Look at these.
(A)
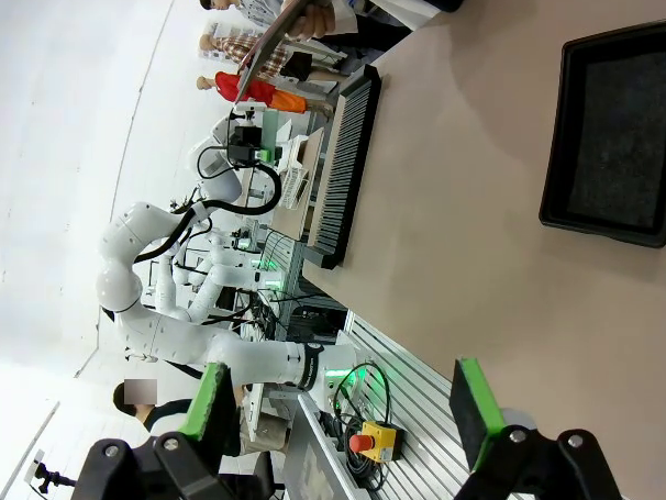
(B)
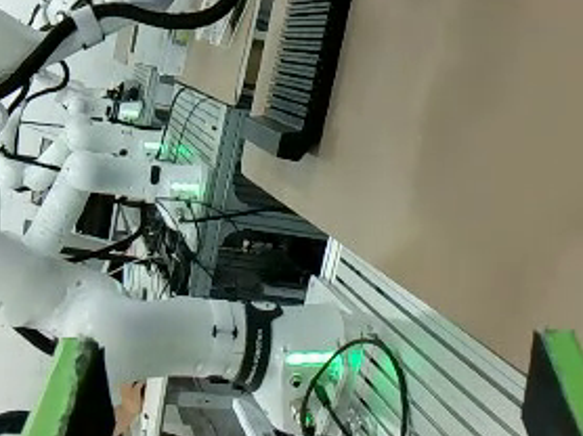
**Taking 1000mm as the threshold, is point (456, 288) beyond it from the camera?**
no

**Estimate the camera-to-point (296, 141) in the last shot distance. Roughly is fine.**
about 874mm

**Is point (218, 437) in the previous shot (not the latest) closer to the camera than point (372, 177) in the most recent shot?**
yes

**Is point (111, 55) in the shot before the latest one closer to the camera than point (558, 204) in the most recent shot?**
no

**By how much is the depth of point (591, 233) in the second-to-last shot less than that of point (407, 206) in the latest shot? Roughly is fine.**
383mm

